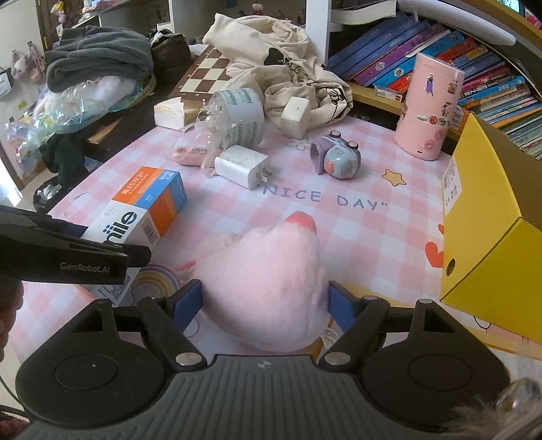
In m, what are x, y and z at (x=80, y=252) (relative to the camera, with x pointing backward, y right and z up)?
(-0.107, -0.094, -0.014)

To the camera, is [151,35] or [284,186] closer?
[284,186]

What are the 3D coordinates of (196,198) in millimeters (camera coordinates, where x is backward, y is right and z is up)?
(-277, -72, 31)

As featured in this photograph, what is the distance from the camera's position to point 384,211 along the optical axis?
263 mm

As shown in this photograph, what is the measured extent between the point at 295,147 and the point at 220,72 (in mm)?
205

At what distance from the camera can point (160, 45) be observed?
14.69 inches

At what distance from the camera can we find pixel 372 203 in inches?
10.70

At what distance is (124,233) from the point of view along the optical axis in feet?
0.625

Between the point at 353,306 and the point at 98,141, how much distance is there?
462 mm

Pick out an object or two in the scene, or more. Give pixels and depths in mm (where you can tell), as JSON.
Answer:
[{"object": "pink plush toy", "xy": [268, 274], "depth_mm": 120}, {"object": "open yellow cardboard box", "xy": [487, 217]}]

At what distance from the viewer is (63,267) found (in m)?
0.097

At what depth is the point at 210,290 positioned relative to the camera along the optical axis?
0.419 feet

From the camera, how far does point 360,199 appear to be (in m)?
0.275

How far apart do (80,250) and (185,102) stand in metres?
0.361

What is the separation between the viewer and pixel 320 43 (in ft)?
1.159

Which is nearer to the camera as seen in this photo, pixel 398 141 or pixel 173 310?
pixel 173 310

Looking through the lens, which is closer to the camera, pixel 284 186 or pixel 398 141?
pixel 284 186

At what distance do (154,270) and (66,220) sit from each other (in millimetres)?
168
